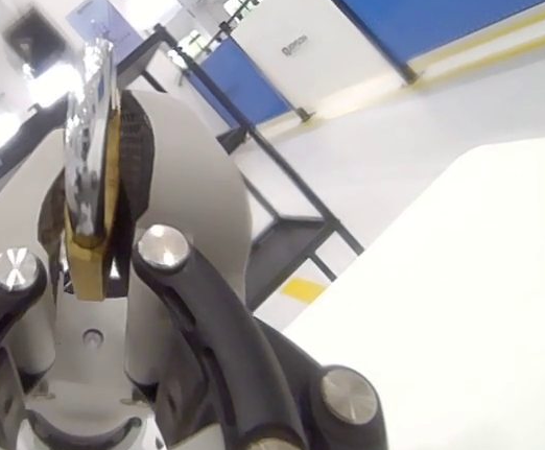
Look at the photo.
<question>How far off is the spot at pixel <279, 9> from whoever took this picture? (Unit: meters) Format: JSON</question>
<answer>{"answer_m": 3.57}</answer>
<question>Please determine whether the spot at pixel <347, 77> is closer to the camera than the spot at pixel <401, 235>. Format: JSON</question>
<answer>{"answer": false}</answer>
<question>Who's farther from the camera here, the spot at pixel <243, 23> or the spot at pixel <398, 31>? Format: JSON</question>
<answer>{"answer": "spot at pixel <243, 23>"}</answer>
<question>Give the depth of the spot at pixel <434, 43> relative to the camera. (Unit: meters) Format: JSON</question>
<answer>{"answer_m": 3.18}</answer>
<question>distance camera the spot at pixel <70, 32>
(Unit: meters) Format: JSON</question>
<answer>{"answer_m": 3.35}</answer>
<question>Report the point-to-point distance between the spot at pixel <347, 77> and the spot at pixel <398, 31>. (Unit: meters) Format: JSON</question>
<answer>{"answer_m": 0.57}</answer>
<question>Let me check the distance from the spot at pixel <279, 9> to the spot at pixel <70, 32>. (Unit: meters) Format: JSON</question>
<answer>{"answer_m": 1.52}</answer>
